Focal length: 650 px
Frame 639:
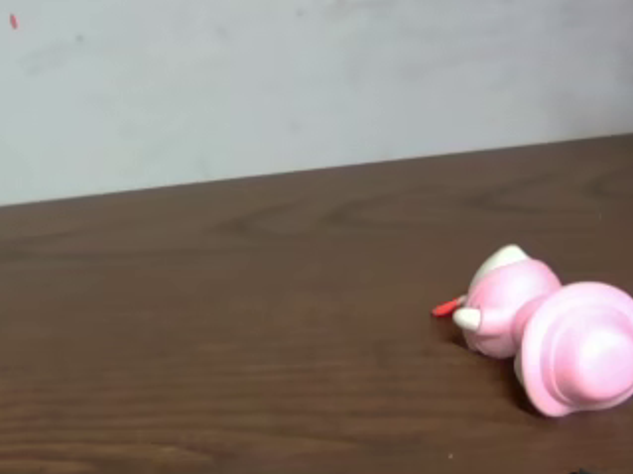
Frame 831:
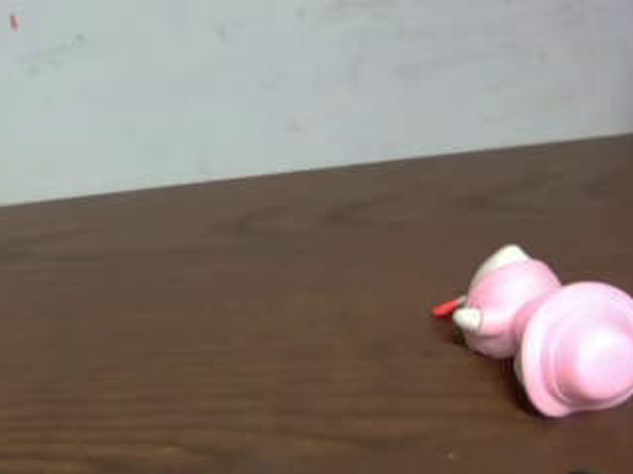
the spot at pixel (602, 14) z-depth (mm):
575
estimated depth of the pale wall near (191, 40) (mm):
554
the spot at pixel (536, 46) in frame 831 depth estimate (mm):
583
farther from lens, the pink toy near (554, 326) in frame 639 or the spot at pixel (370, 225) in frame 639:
spot at pixel (370, 225) in frame 639
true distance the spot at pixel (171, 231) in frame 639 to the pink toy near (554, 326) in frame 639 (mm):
325
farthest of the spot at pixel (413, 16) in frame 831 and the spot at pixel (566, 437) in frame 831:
spot at pixel (413, 16) in frame 831
